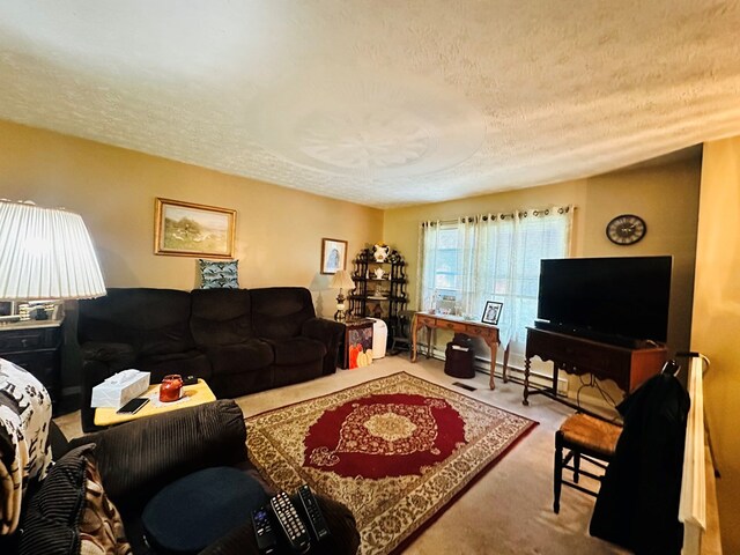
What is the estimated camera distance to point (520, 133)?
2.32 metres

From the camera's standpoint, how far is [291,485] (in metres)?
1.84

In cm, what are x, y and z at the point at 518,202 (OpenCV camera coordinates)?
(183, -92, 384)

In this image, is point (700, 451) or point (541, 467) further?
point (541, 467)

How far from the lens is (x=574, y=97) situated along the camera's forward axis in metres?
1.83

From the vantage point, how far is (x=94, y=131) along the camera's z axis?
8.70 feet

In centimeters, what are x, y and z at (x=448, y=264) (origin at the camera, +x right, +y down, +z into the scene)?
(113, -19, 452)

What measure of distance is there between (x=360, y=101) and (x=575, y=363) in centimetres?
275

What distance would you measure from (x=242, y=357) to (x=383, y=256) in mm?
2717

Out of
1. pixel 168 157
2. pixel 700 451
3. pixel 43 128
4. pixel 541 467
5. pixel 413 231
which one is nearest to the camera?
pixel 700 451

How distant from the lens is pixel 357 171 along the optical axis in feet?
10.8

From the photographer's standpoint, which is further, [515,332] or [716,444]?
[515,332]

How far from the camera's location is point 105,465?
108 cm

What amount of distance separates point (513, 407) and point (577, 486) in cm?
123

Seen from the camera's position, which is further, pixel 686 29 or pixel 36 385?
pixel 686 29

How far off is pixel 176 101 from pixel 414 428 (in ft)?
9.63

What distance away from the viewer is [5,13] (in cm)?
136

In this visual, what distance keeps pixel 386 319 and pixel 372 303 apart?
0.35 metres

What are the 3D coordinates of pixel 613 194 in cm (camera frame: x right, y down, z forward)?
(245, -83, 313)

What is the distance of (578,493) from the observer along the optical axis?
74.4 inches

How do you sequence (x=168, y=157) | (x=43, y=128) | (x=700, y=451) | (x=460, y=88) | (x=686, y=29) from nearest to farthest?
(x=700, y=451)
(x=686, y=29)
(x=460, y=88)
(x=43, y=128)
(x=168, y=157)

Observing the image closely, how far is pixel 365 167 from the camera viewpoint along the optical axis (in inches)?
123

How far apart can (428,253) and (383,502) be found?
3501mm
